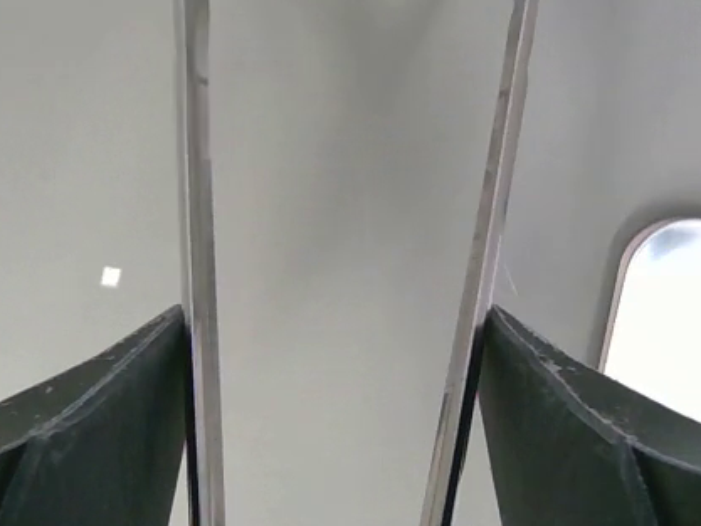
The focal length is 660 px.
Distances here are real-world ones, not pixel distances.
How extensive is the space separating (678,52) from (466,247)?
0.097 meters

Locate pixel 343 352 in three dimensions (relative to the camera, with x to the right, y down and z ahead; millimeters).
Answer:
(-3, 34, 253)

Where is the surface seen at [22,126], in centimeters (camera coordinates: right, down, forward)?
(-11.7, -4.9, 23.1)

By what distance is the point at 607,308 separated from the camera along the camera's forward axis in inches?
9.59

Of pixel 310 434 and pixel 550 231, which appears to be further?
pixel 310 434

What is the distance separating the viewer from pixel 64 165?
0.769 feet

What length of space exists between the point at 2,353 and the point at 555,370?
0.229 meters

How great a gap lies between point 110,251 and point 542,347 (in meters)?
0.178

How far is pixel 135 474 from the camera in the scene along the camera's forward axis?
4.10 inches

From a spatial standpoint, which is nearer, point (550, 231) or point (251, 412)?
point (550, 231)

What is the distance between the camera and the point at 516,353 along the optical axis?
0.377 feet

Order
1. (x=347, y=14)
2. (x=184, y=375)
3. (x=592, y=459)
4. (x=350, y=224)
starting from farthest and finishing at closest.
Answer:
(x=350, y=224) → (x=347, y=14) → (x=184, y=375) → (x=592, y=459)

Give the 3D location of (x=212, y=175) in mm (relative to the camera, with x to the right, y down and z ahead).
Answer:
(-49, -31, 234)

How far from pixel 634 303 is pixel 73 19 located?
0.221 meters

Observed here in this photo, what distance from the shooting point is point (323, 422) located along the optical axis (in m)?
0.262

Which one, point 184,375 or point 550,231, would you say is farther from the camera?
point 550,231

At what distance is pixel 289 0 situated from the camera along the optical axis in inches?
8.48

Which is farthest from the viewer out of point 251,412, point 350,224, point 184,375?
point 251,412

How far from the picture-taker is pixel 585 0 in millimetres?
212

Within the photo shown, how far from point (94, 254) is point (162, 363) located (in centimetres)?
14.3

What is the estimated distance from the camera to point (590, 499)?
3.21 inches

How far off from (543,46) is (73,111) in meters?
0.164

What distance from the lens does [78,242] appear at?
0.243 metres
